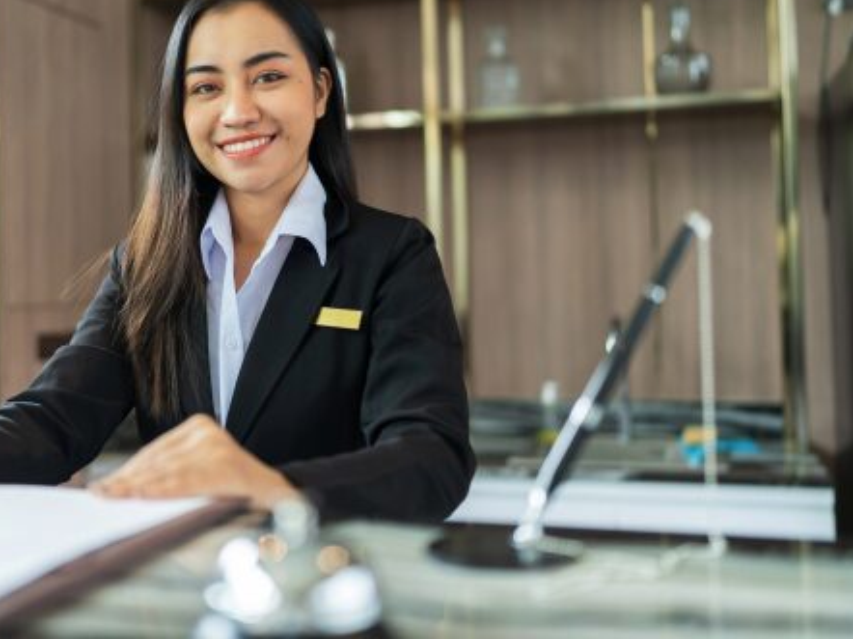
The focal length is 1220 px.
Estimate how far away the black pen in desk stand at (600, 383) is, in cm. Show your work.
Edges: (708, 219), (441, 562)
Real size ≈ 29.6 cm
Size in the image = √((708 - 441)² + (562 - 219)²) = 435 px
Distance = focal length · real size / size in the image = 1220 · 29.6 / 435 = 83.0 cm
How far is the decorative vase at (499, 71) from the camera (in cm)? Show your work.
Edges: (499, 25), (499, 106)
Real size ≈ 21.9 cm
Size in the image = 106 - 25 = 81 px
Distance = focal length · real size / size in the image = 1220 · 21.9 / 81 = 329.9 cm
